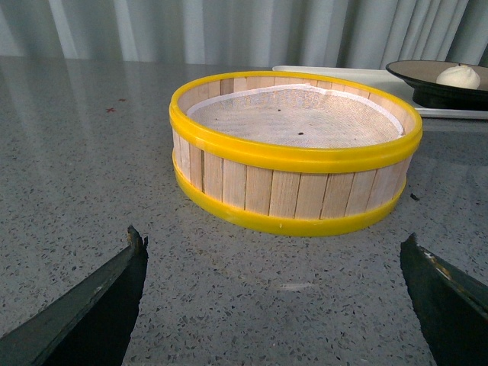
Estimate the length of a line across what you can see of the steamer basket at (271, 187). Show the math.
Physical size ≈ 17.9 cm
Opposite edges: (174, 140), (408, 166)
Apparent size = √((408 - 174)² + (166 - 140)²) = 235 px
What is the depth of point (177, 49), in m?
0.720
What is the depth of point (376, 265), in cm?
19.7
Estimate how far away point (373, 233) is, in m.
0.225
